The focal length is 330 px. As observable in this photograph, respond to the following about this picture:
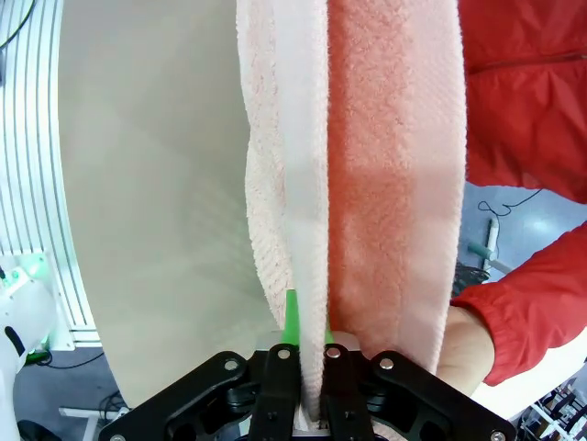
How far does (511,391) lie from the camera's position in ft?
2.98

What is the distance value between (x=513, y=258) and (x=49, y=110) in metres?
2.48

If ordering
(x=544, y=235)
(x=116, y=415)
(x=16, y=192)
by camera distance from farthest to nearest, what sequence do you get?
(x=544, y=235), (x=116, y=415), (x=16, y=192)

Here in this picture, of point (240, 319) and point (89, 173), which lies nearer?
point (89, 173)

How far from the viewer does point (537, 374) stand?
0.94 meters

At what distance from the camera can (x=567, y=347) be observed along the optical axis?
0.96 meters

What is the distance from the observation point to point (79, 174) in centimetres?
41.6

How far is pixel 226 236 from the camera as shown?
1.641 ft

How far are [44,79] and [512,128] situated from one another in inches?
31.76

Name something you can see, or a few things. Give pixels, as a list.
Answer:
- towel (367, 184)

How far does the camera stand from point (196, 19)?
398 millimetres

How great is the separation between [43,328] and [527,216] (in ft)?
8.23

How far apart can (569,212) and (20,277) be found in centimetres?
314.3

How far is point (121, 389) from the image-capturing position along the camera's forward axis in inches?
20.88

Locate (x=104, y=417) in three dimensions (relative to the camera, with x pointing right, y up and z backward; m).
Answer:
(-1.132, -1.132, -1.504)

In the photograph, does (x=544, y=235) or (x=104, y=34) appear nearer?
(x=104, y=34)

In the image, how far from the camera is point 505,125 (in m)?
0.38

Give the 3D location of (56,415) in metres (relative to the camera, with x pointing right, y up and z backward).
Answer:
(-1.544, -1.223, -1.485)
